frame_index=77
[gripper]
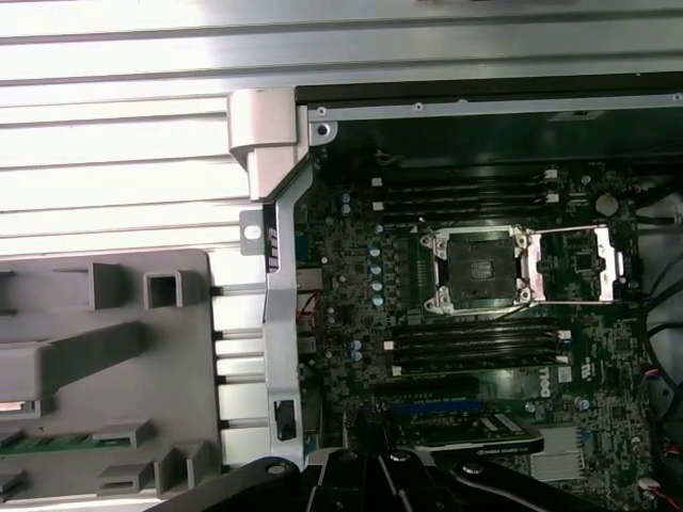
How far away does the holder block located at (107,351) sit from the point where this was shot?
0.32 metres

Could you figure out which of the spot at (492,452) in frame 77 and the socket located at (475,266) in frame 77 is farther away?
the socket located at (475,266) in frame 77

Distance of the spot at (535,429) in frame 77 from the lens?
0.31 metres

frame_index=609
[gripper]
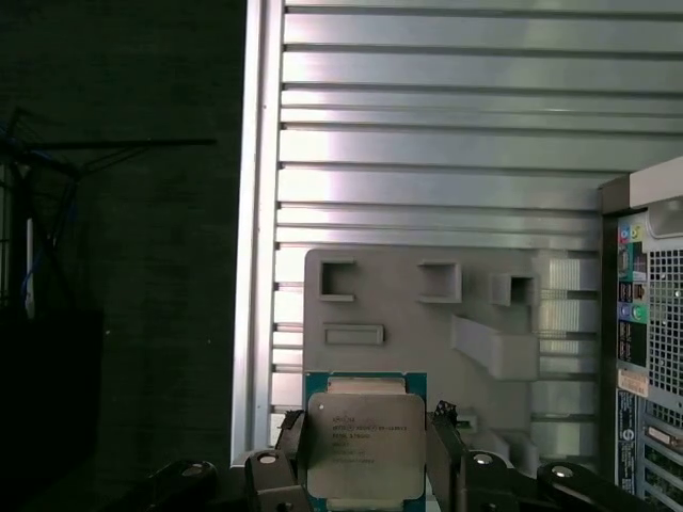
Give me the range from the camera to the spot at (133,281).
1.26 metres

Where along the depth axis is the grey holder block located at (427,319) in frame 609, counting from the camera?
0.40 metres

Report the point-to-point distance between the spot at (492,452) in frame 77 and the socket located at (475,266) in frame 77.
0.15 metres

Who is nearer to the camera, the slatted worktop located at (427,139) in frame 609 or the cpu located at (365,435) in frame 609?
the cpu

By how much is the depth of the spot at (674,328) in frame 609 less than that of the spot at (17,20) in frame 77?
0.06 metres

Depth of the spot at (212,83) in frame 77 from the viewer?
0.38 metres

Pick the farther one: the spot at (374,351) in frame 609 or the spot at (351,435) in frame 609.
the spot at (374,351) in frame 609

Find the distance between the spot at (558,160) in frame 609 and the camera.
0.41 metres

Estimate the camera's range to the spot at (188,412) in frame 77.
0.37 metres

